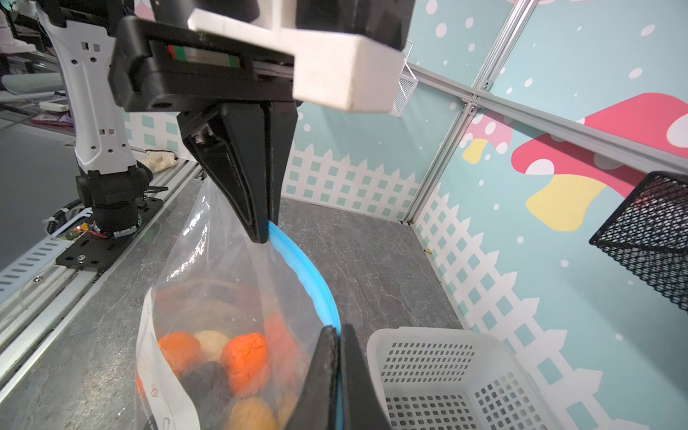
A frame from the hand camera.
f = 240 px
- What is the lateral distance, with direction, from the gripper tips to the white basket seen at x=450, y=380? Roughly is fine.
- About 20 cm right, I think.
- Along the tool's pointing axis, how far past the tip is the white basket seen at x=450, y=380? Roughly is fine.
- Estimated 18 cm.
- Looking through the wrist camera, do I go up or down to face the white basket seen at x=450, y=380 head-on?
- The gripper should go down.
